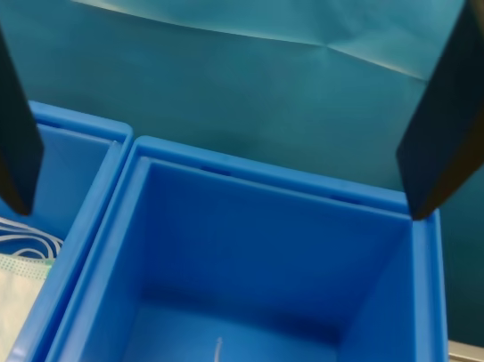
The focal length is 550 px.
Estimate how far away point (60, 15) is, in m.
0.405
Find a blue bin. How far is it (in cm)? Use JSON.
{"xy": [312, 271], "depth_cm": 31.9}
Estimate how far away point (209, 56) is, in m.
0.405
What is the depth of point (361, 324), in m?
0.322
